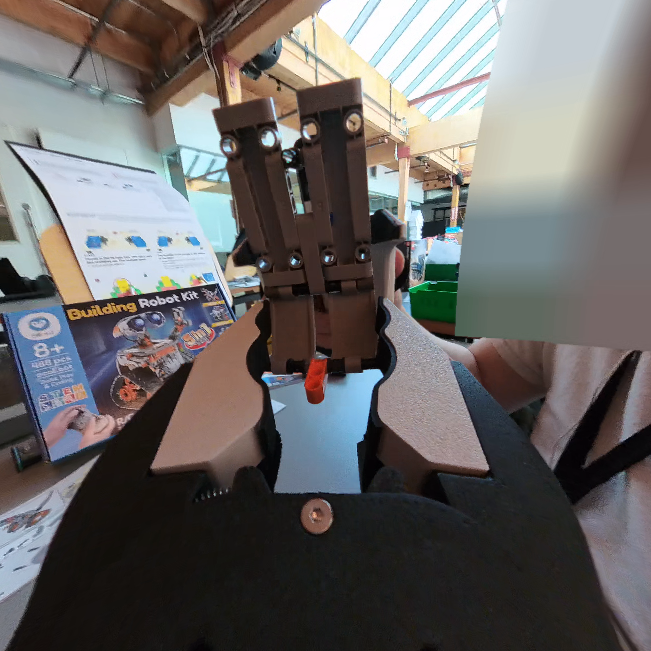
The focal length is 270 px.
[request] Which sits closer to the camera, the grey brick assembly at x=303, y=225 or the toy kit box at x=105, y=362, in this frame?
[reply] Of the grey brick assembly at x=303, y=225 and the toy kit box at x=105, y=362, nearest the camera position is the grey brick assembly.
[request] Is the distance from the camera to the orange peg at x=316, y=379 smaller than the distance from the camera to the spot at x=174, y=447?
[reply] no
[request] What's the range from the camera to the spot at x=270, y=111? Roughly is fine.
[reply] From where the picture was taken, the spot at x=270, y=111 is about 10 centimetres away.
[request] What depth does the camera see the spot at x=266, y=359 at? Roughly is fine.
[reply] The distance between the lens and the spot at x=266, y=359 is 11 centimetres.
[request] The toy kit box at x=105, y=362 and the spot at x=94, y=130: distance? Roughly is fine.
[reply] As the crow flies, the toy kit box at x=105, y=362 to the spot at x=94, y=130 is 489 centimetres.
[request] How far does the spot at x=173, y=162 lie from the point of view of this shot? Roughly is fine.
[reply] From where the picture was taken, the spot at x=173, y=162 is about 414 centimetres away.
[request] What's the distance from my viewpoint to the spot at x=380, y=404? Roughly is fine.
[reply] Measured from the camera, the spot at x=380, y=404 is 8 centimetres away.
